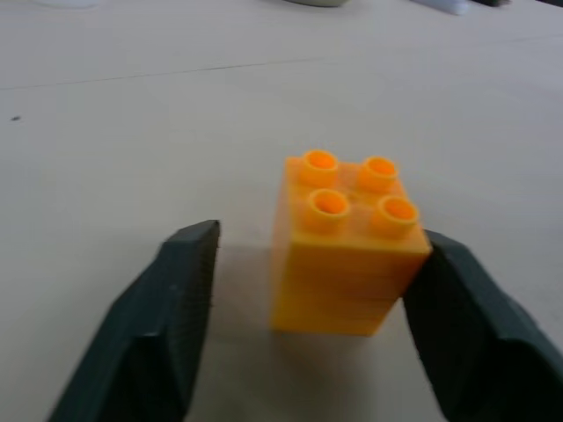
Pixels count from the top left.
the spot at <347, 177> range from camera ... 9.3 centimeters
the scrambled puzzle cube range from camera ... no scrambled puzzle cube in view
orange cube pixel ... <348, 246>
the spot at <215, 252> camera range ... 9.3 centimeters
